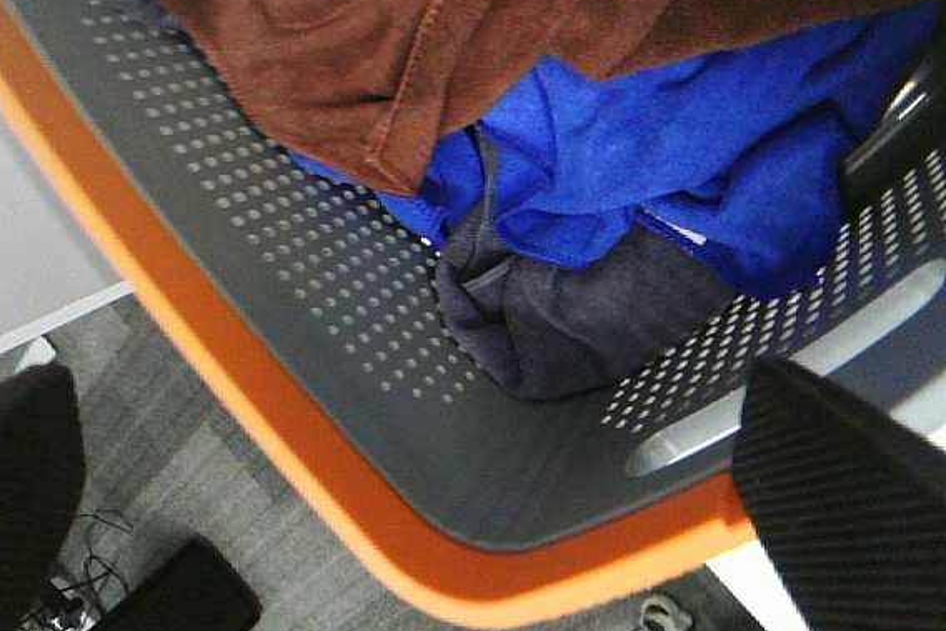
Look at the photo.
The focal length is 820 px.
### Which way must you shift to be aligned with the blue cloth @ 680,160: left or right?
right

### What left-right shift would put the TCP in line with the dark grey cloth @ 580,317? Use m.
right: 0.076 meters

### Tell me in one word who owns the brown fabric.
Unknown

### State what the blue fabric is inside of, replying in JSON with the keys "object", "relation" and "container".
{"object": "blue fabric", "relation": "in", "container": "basket"}

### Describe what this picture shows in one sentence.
A gripper's two black ridged fingers are near a dark grey basket with an orange rim that holds brown, blue and dark grey fabric, above a grey patterned floor.

